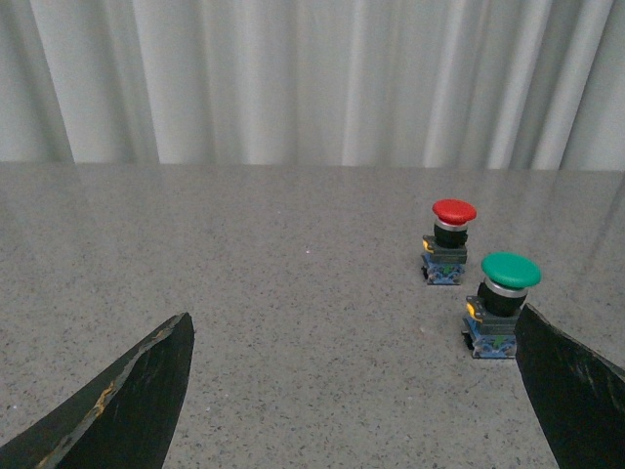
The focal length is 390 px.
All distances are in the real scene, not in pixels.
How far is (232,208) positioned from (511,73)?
0.481 m

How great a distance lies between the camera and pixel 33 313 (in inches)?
13.16

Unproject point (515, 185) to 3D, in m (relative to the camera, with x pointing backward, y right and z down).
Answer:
(-0.616, 0.323, -0.088)

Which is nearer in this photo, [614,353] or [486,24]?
[614,353]

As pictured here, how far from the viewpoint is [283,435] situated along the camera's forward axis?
23.8 cm

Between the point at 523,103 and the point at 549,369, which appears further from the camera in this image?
the point at 523,103

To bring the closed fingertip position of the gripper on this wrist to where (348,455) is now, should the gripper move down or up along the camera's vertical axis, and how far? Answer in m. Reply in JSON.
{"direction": "down", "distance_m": 0.105}

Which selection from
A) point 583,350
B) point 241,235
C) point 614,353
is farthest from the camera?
point 241,235

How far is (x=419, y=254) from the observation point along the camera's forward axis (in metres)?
0.425

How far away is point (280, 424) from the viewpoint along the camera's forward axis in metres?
0.243

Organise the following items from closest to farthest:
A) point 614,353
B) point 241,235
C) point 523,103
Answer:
point 614,353
point 241,235
point 523,103

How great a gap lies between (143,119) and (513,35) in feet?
2.003

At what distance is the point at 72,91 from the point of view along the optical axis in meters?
0.620

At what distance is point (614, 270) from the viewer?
40.3 cm

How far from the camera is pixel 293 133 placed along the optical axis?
26.33 inches

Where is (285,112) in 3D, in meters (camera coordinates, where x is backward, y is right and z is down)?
(-0.647, -0.044, -0.212)

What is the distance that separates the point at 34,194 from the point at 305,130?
16.71 inches

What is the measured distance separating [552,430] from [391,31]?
62.2 cm

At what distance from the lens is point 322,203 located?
1.779 ft

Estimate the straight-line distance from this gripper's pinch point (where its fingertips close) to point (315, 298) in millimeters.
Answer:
257

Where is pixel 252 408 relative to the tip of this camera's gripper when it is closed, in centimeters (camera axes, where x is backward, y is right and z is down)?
(-15.2, -4.8, 8.9)

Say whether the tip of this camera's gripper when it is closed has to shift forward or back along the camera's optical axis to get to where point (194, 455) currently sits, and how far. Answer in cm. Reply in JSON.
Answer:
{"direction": "forward", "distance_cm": 12.4}

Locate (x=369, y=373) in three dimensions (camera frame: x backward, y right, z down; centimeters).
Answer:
(-28.0, 4.1, 9.6)

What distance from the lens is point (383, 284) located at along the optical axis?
0.375 metres

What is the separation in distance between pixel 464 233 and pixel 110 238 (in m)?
0.385

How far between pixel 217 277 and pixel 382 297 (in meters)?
0.160
